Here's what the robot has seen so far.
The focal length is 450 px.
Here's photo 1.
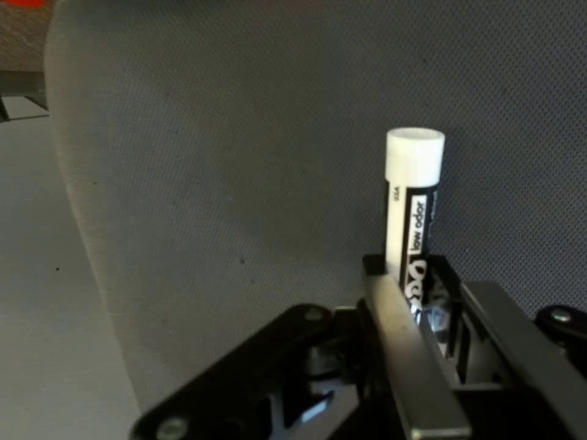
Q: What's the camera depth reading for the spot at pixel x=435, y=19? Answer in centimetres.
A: about 15.8 centimeters
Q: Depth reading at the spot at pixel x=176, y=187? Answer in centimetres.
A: about 20.9 centimeters
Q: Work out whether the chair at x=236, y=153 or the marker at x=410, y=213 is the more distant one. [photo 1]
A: the chair
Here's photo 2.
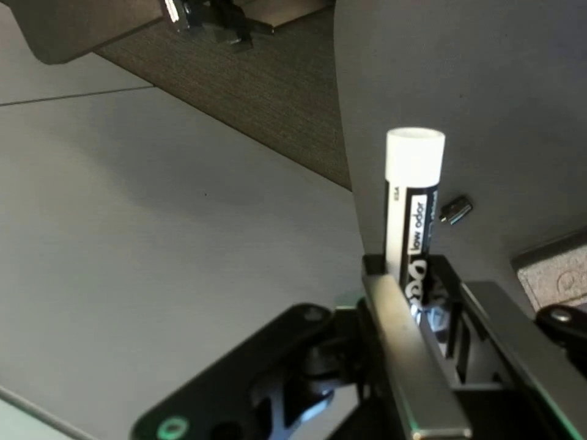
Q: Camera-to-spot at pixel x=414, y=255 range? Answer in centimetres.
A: about 14.5 centimeters
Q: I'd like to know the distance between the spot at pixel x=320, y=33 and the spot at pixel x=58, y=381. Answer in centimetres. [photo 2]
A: about 89.6 centimeters
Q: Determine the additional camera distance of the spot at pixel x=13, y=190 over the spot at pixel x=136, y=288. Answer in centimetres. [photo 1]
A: about 54.8 centimeters
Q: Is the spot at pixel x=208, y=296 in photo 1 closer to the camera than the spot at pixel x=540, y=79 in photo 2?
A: yes
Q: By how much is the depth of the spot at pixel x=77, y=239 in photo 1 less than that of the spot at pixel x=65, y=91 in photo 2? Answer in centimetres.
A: 18.2 centimeters
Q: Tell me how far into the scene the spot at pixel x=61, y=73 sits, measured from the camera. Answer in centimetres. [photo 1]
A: about 20.8 centimeters
